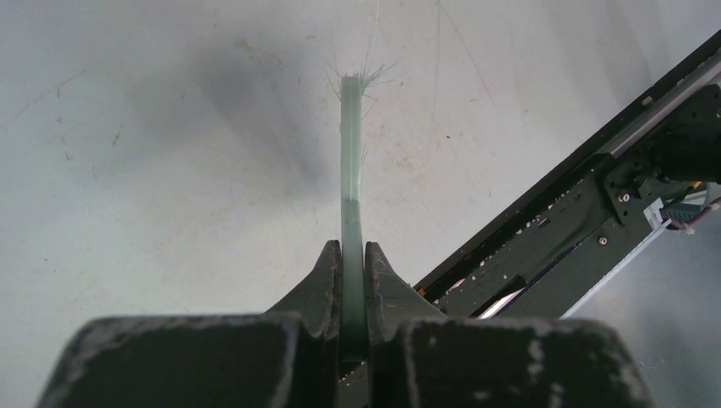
At what distance from the camera does point (278,143) appear?
A. 0.55 m B. 0.31 m C. 0.18 m
B

Say how far point (577,201) is from point (16,281).
A. 1.11 m B. 0.52 m
B

Calculate the distance from point (315,248) to point (278,143).
A. 0.07 m B. 0.10 m
B

Could you check which is nearer to the camera, point (212,80) or point (577,201)?
A. point (577,201) B. point (212,80)
B

